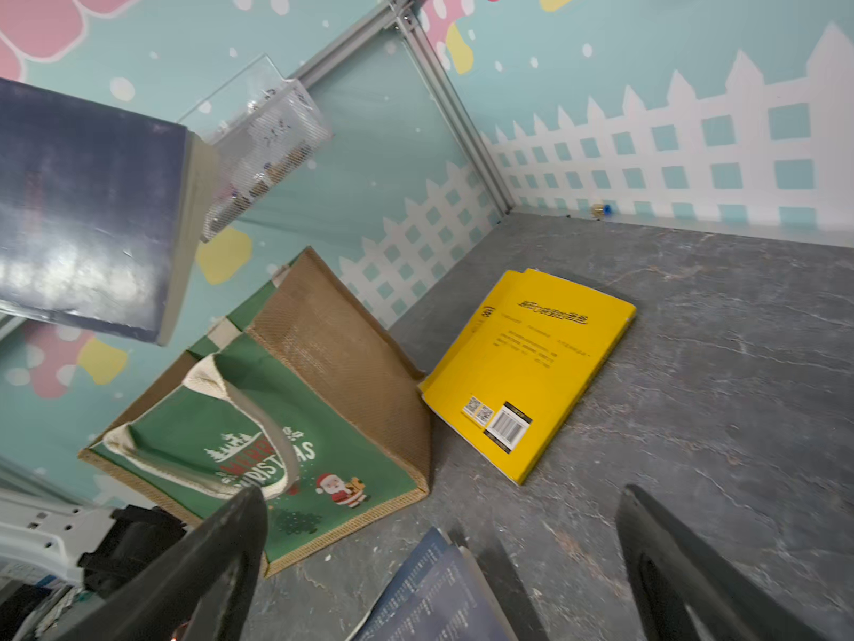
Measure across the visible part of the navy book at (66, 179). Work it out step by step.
Real size: about 13.4 cm
Edges: (36, 320), (84, 100)
Size in the image = sqrt((84 - 36)^2 + (320 - 100)^2) = 225 px
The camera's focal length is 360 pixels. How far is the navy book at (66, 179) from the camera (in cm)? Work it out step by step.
Distance from the camera = focal length * real size / size in the image = 360 * 13.4 / 225 = 21.4 cm
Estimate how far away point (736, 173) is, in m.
0.387
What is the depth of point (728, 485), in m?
0.245
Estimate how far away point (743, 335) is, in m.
0.308
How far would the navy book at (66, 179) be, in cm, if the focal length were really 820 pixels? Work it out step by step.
Distance from the camera = focal length * real size / size in the image = 820 * 13.4 / 225 = 48.8 cm
